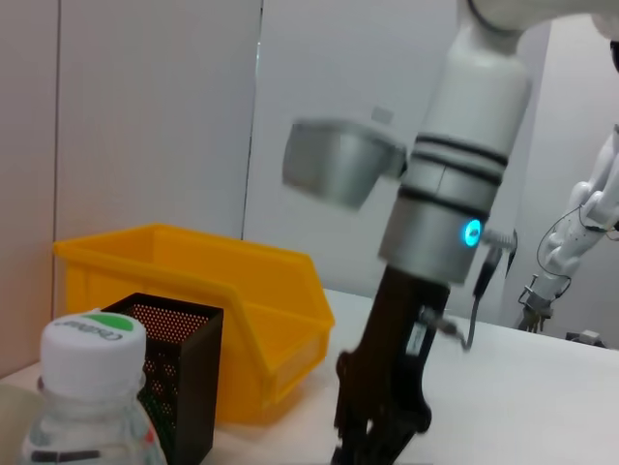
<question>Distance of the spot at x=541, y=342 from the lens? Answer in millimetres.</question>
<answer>752 millimetres</answer>
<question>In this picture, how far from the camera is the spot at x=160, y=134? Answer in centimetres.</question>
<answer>68.2 centimetres</answer>
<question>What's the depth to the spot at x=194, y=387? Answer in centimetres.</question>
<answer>39.0 centimetres</answer>
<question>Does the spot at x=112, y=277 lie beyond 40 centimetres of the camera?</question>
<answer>Yes</answer>
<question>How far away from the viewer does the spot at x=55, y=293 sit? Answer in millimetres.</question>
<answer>562 millimetres</answer>
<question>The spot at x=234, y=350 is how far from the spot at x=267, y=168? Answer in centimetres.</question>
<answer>49.9 centimetres</answer>
